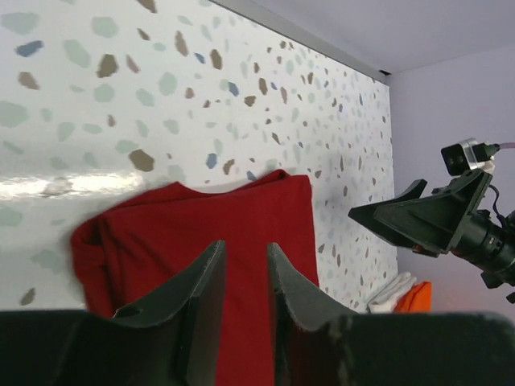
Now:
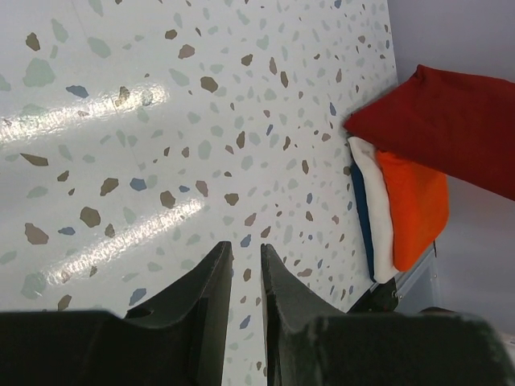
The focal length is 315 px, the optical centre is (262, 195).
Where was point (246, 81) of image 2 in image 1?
[319, 265]
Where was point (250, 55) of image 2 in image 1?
[323, 245]
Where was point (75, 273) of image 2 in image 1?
out of view
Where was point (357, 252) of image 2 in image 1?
out of view
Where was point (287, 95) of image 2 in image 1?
[339, 273]
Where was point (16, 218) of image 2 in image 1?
out of view
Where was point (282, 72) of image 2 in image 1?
[338, 255]
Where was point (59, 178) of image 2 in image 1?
hidden
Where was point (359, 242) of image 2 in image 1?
out of view
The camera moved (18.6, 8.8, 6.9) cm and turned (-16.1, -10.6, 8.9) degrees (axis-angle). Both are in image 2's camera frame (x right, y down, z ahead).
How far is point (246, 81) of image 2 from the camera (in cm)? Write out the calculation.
Same point in image 1: (319, 265)
Lens distortion: small
With the camera's turn undone = (319, 265) rotated by (16.1, 10.6, -8.9) degrees = (384, 162)
Parallax in x = 384 - 246 = 138 px
Pixels from centre = 384 - 262 = 122 px
Depth = (focal length · move right - pixels from centre · move ahead) / parallax = (315 · 18.6 - 122 · 6.9) / 138 = (5859 - 841.8) / 138 = 5017.2 / 138 = 36.4 cm
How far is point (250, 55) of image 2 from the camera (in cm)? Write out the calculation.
Same point in image 1: (323, 245)
Lens distortion: small
With the camera's turn undone = (323, 245) rotated by (16.1, 10.6, -8.9) degrees = (387, 141)
Parallax in x = 387 - 250 = 137 px
Pixels from centre = 387 - 262 = 125 px
Depth = (focal length · move right - pixels from centre · move ahead) / parallax = (315 · 18.6 - 125 · 6.9) / 137 = (5859 - 862.5) / 137 = 4996.5 / 137 = 36.5 cm
